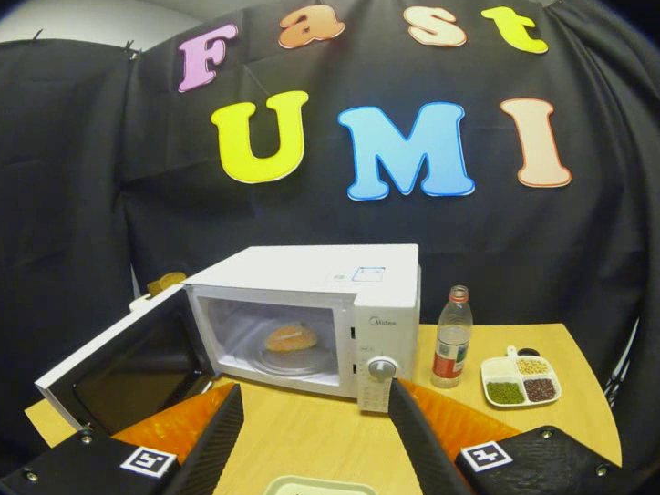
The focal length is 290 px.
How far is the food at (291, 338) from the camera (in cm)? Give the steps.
True size ≈ 10.7 cm
Edge pixels: (267, 338), (316, 338)
Apparent size = 316 − 267 = 49 px
Distance = focal length × true size / apparent size = 290 × 10.7 / 49 = 63.3 cm
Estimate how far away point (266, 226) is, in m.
0.852
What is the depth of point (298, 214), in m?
0.811
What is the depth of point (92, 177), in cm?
85.5
